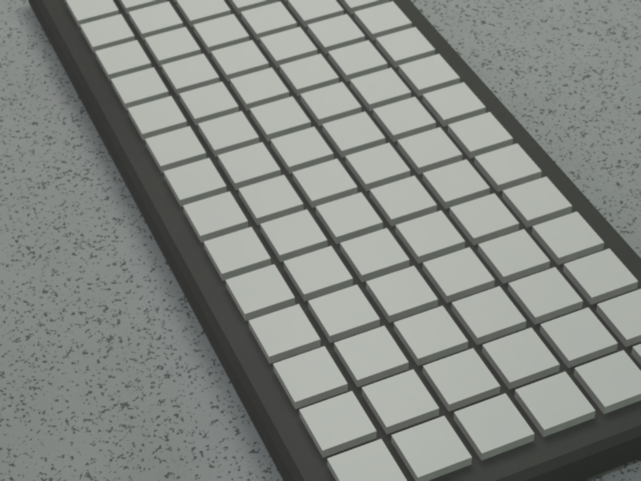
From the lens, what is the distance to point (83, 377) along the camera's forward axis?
439mm

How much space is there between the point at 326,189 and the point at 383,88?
5.7cm

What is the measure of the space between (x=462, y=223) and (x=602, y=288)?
1.95 inches

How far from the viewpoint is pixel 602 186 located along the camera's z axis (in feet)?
1.627

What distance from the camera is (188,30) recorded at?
1.799 feet

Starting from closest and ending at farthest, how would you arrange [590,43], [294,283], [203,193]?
[294,283] < [203,193] < [590,43]

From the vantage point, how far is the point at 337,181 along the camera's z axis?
1.562 feet

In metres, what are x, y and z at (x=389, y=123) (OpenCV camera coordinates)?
(0.023, -0.040, 0.498)

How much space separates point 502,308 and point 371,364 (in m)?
0.044

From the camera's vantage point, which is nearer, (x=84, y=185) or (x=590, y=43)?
(x=84, y=185)

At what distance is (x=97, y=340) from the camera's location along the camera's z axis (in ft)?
1.478

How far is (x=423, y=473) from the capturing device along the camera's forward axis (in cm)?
38.7

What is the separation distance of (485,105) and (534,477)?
160mm

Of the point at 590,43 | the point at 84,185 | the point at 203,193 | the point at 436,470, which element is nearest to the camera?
the point at 436,470

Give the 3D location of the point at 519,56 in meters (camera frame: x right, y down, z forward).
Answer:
(0.075, -0.069, 0.553)

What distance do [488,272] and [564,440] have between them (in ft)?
0.213

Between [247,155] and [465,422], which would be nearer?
[465,422]

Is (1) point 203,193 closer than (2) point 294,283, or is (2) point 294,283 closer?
(2) point 294,283

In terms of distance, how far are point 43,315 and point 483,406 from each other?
0.474 ft

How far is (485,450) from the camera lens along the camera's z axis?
39.2 cm

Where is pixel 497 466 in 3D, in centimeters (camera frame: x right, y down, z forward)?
(4.7, 6.0, 39.2)

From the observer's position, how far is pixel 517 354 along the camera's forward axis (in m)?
0.417

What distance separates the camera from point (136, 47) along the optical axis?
0.536 m
